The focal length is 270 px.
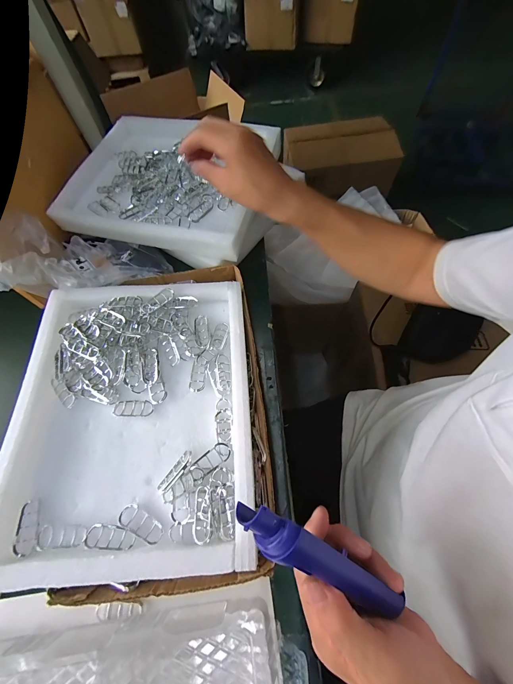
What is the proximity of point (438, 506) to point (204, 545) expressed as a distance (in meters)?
0.243

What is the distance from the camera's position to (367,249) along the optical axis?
371mm

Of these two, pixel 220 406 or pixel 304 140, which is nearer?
pixel 220 406

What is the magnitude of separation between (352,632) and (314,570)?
1.48 inches

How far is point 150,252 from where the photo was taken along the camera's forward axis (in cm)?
49.5

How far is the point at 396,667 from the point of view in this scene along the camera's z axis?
16.3 centimetres

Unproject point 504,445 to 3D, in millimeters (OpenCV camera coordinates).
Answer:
(209, 87, 228)

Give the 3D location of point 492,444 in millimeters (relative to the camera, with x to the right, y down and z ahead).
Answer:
(207, 90, 237)

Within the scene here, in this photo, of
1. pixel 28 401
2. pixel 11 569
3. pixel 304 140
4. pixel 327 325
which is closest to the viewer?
pixel 11 569

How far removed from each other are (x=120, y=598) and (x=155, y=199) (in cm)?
55.8

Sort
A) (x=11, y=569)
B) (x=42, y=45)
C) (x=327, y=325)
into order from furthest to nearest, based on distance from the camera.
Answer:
(x=327, y=325), (x=42, y=45), (x=11, y=569)

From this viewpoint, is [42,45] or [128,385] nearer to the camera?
[128,385]

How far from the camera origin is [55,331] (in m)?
0.384

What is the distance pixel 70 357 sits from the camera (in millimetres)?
363

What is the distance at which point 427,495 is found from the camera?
0.289m

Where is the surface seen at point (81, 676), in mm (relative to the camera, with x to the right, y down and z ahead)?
(-156, 298, 241)

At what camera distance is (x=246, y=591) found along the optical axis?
26.8cm

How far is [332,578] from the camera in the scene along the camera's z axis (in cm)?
18.7

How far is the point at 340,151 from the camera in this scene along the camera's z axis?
4.573 ft

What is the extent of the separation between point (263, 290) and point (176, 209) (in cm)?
20.6

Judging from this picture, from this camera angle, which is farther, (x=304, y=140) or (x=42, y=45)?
(x=304, y=140)

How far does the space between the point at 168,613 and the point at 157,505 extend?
9.3 centimetres

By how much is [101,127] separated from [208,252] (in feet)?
1.430
